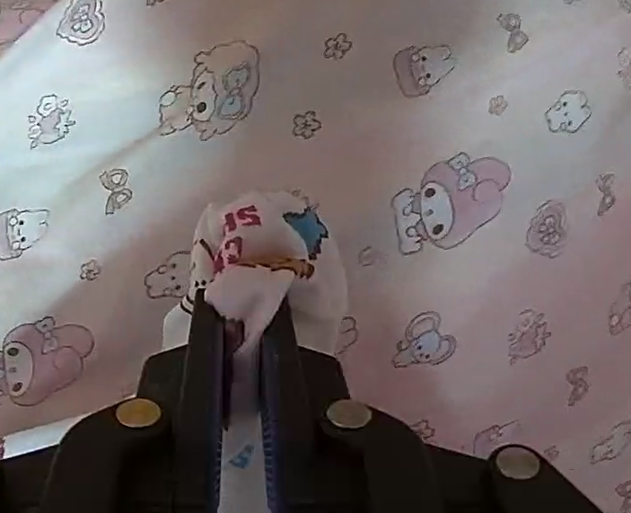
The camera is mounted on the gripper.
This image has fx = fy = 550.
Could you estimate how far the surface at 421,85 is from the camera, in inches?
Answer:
It's about 7.5 in away.
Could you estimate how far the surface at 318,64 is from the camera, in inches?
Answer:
It's about 7.3 in away.
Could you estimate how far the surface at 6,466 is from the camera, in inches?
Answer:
It's about 2.7 in away.
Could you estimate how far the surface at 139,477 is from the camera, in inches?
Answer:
It's about 2.9 in away.
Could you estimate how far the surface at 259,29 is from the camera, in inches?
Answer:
It's about 7.2 in away.
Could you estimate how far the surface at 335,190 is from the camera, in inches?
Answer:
It's about 7.6 in away.
